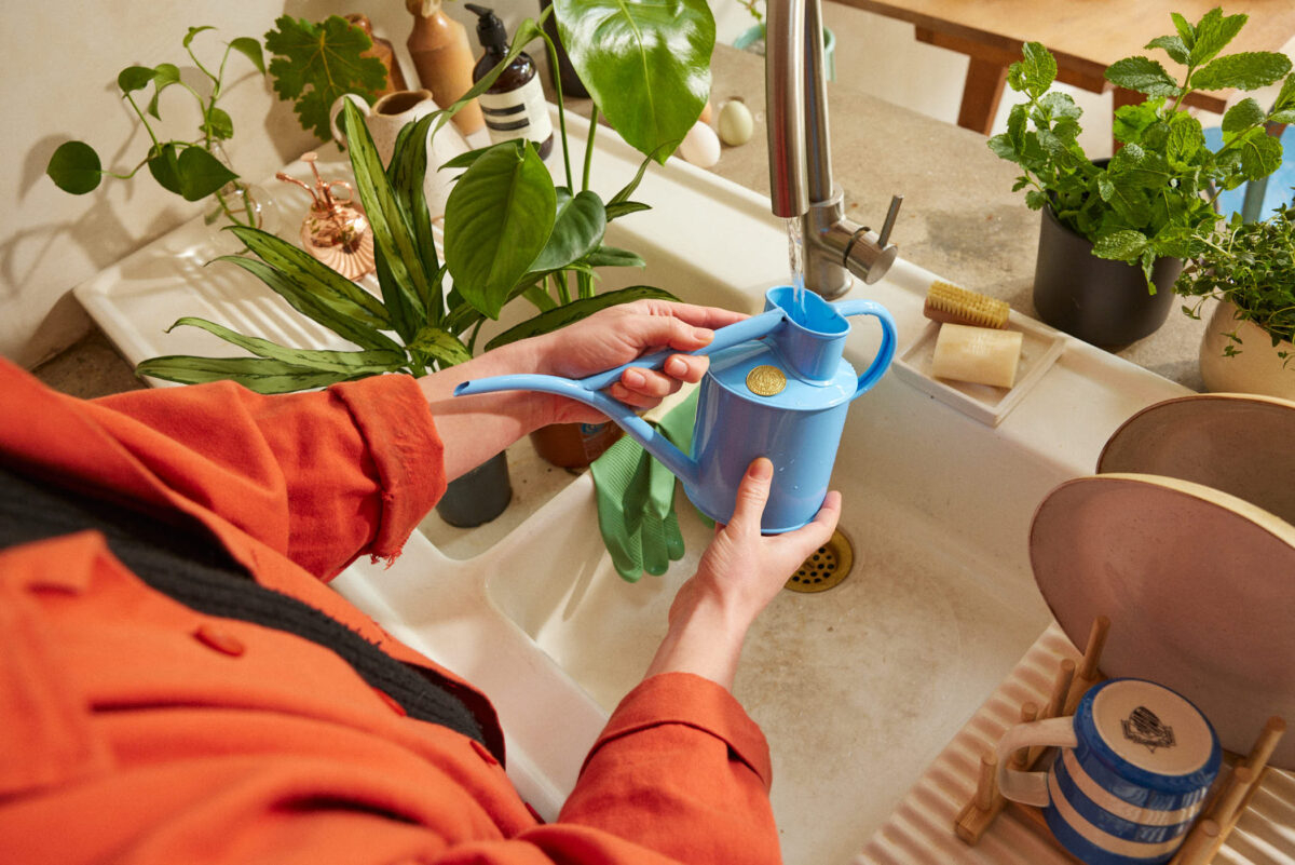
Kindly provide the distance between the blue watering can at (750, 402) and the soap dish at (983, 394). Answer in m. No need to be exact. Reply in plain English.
The distance is about 0.28 m.
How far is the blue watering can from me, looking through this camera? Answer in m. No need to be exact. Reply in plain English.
Somewhere near 0.64 m.
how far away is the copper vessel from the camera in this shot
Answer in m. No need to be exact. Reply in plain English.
Close to 1.04 m.
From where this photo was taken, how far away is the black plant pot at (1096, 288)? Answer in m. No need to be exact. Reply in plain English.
It's 0.82 m away.
